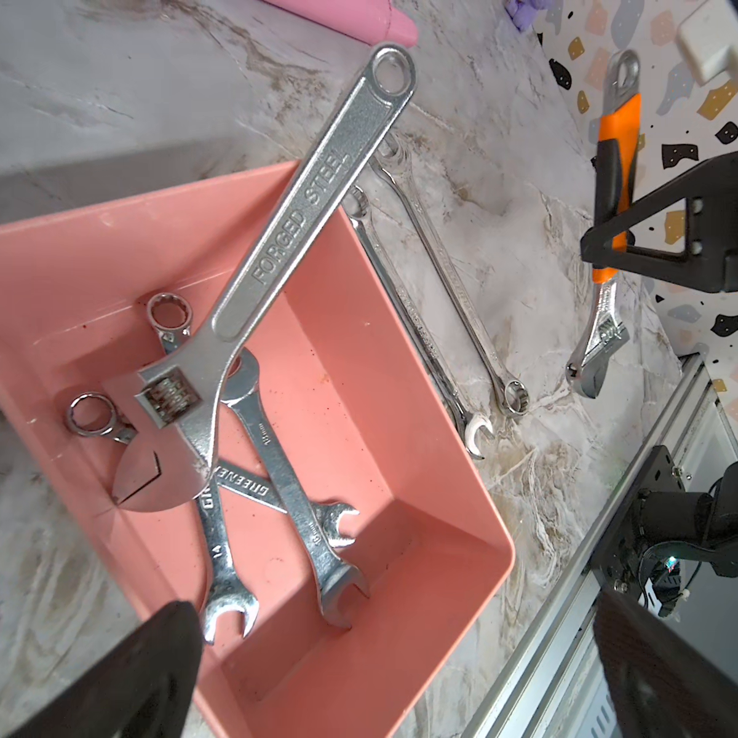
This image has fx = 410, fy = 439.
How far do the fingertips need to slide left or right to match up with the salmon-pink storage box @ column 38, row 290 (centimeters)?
Roughly 14.4 centimeters to the left.
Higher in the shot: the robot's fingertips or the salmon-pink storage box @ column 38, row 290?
The salmon-pink storage box @ column 38, row 290 is higher in the shot.
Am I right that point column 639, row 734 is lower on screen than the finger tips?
Yes.
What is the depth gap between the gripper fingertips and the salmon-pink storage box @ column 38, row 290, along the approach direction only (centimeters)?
It's 10.1 centimeters.
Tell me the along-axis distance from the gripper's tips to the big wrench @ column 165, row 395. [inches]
Approximately 4.3 inches.
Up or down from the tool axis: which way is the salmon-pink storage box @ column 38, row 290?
Go up.
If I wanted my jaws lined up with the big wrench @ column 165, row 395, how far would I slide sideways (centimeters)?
Maybe 11.0 centimeters to the left.
